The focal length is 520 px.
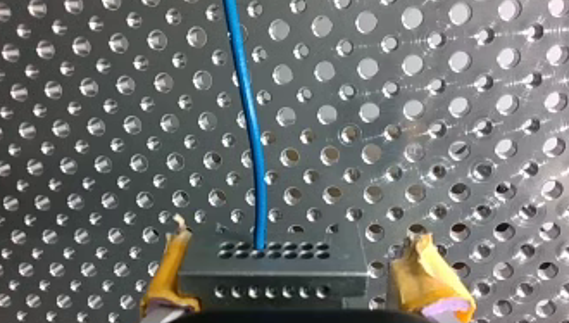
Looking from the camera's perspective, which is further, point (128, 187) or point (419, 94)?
point (128, 187)

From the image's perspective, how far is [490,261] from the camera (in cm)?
25.0

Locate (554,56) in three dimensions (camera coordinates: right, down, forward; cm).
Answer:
(11.6, -4.5, 22.4)

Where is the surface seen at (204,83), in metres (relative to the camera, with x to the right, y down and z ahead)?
(-0.039, -0.038, 0.257)

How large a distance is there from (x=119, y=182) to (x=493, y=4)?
7.92 inches

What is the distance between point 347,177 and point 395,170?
24 millimetres

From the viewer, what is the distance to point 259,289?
112mm

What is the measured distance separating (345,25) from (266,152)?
7.1 centimetres

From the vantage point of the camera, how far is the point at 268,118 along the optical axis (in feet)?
0.833

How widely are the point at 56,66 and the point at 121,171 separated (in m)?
0.062

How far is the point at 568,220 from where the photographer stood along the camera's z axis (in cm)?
23.9

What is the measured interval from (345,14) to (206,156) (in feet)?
0.318

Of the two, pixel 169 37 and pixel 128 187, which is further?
pixel 128 187

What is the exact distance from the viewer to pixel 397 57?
236 mm

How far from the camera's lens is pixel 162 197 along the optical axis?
0.275 m

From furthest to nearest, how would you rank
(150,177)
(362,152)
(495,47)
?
(150,177)
(362,152)
(495,47)

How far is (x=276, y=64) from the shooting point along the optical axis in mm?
247

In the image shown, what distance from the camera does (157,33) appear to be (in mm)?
255

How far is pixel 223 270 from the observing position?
0.370 ft

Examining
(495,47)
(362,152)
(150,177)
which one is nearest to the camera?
(495,47)

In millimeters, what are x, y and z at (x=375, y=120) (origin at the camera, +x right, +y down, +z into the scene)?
(43, -19, 244)

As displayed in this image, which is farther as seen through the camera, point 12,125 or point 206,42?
point 12,125
